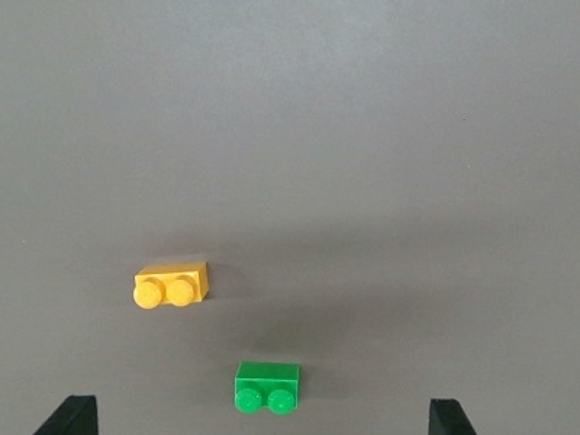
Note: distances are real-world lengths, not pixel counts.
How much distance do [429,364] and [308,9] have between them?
1.247 feet

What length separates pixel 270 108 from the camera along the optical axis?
1.796 feet

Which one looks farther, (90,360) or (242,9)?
(90,360)

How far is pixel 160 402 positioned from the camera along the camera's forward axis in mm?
614

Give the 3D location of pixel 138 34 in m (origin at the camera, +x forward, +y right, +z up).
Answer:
(0.539, -0.146, 0.177)

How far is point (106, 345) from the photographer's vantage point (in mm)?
604

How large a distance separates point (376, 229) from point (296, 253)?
0.275 feet

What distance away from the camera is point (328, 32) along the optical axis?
531 millimetres

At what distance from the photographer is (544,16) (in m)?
0.518

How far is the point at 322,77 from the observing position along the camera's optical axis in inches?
21.22

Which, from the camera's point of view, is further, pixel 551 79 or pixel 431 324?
pixel 431 324

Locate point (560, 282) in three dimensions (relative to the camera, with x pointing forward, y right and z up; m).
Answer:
(0.566, 0.275, -0.066)

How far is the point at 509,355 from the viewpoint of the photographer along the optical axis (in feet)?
1.915

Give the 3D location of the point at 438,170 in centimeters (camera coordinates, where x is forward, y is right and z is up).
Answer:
(55.0, 14.7, 4.7)

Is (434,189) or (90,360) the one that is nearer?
(434,189)

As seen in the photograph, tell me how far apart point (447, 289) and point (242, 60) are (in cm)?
30.7

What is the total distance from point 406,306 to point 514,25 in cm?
29.5

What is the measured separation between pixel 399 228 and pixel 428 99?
5.12 inches

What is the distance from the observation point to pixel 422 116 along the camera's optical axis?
0.542 m

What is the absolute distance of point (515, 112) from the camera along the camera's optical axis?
536 millimetres

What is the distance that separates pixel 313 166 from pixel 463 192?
150mm
